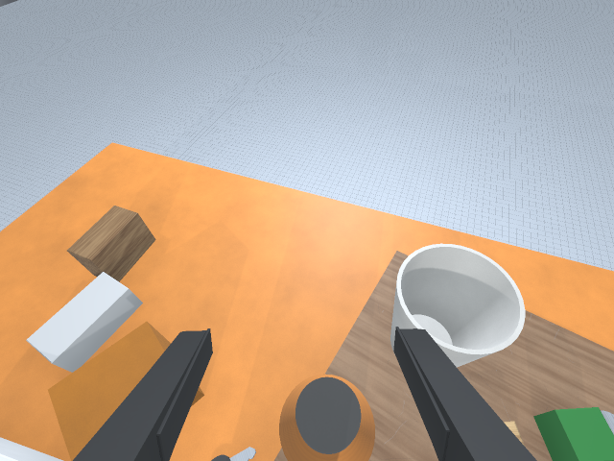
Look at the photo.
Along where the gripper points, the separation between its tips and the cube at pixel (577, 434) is 0.092 m.
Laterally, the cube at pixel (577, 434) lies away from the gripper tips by 0.194 m to the right.
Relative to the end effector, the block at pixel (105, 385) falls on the left.
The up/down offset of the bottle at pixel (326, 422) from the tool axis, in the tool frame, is 0.069 m down.
